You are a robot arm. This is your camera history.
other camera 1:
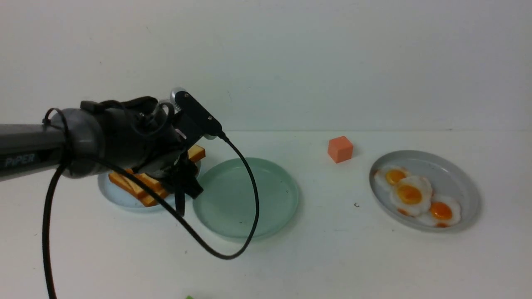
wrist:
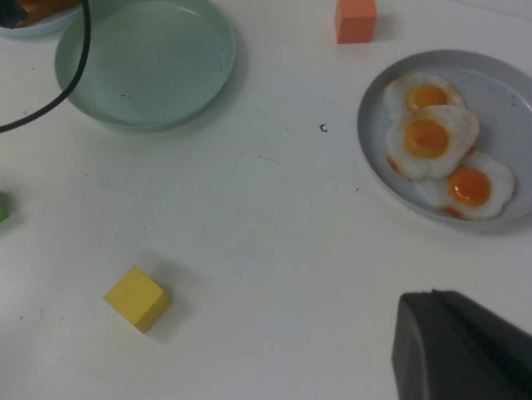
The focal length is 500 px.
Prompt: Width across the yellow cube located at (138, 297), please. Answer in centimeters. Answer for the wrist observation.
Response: 4.5

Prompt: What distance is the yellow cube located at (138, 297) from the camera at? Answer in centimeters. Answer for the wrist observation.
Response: 39.7

